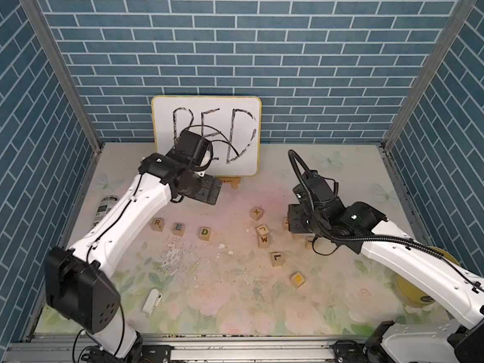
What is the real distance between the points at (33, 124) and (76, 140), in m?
0.255
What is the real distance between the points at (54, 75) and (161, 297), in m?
0.773
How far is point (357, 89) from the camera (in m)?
1.077
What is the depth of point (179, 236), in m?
0.975
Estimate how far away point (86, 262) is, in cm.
43.7
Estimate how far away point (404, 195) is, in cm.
114.7
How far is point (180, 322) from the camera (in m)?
0.817
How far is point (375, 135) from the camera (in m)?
1.254
